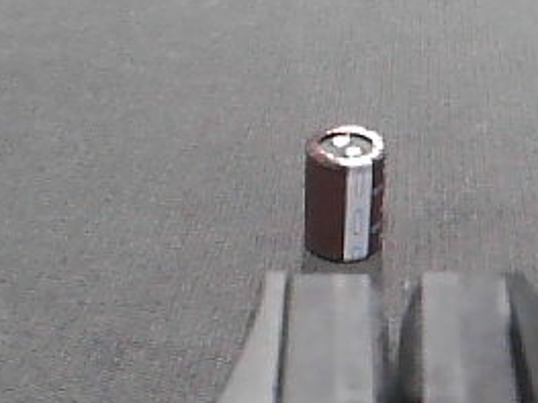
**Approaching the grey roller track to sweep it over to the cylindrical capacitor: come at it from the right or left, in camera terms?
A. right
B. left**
B.

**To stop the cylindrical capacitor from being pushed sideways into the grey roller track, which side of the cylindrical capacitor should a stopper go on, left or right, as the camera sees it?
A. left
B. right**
A.

